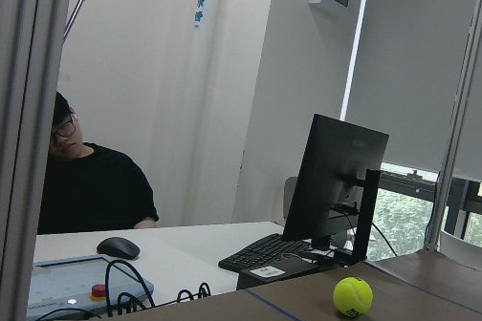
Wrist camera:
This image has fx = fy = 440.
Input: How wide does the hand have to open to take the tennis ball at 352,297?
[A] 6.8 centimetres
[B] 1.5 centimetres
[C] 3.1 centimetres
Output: [A] 6.8 centimetres
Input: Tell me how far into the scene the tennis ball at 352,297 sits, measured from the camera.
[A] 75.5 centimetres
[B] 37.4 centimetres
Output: [A] 75.5 centimetres
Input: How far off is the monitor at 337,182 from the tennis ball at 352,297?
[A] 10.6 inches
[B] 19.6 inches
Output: [B] 19.6 inches
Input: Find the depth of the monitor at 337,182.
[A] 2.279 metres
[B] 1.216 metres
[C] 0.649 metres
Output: [B] 1.216 metres
